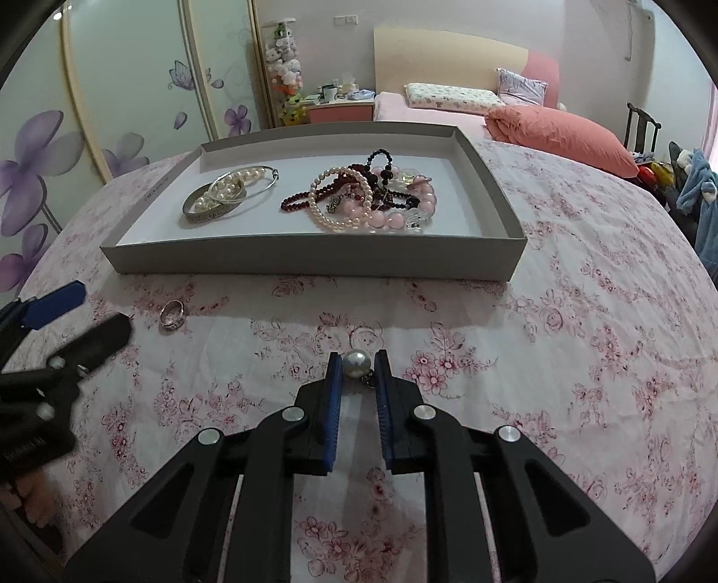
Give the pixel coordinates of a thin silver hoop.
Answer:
(251, 182)

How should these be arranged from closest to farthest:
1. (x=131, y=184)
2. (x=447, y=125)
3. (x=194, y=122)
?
(x=447, y=125) → (x=131, y=184) → (x=194, y=122)

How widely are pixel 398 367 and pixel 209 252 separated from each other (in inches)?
5.14

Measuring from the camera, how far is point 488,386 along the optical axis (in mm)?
117

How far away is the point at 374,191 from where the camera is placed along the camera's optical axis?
202mm

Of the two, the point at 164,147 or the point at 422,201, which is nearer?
the point at 422,201

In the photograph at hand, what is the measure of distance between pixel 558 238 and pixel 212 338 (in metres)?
0.26

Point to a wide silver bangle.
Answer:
[207, 211]

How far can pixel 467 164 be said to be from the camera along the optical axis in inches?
9.00

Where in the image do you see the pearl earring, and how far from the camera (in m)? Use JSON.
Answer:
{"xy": [357, 363], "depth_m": 0.121}

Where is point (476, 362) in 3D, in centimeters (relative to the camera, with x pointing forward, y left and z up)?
(12.5, -5.8, -3.5)

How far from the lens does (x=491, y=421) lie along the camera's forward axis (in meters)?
0.11

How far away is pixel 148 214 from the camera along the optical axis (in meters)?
0.22

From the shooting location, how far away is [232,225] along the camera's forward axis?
8.24 inches

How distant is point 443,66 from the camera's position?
144.1 centimetres

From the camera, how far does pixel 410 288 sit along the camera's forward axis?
6.22 inches

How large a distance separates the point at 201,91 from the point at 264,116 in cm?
85.0

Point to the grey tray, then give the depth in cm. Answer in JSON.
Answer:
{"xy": [314, 261], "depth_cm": 15.5}

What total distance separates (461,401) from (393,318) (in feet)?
0.18

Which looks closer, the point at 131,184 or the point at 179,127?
the point at 131,184

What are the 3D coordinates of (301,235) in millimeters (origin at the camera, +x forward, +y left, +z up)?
(139, 29, 29)
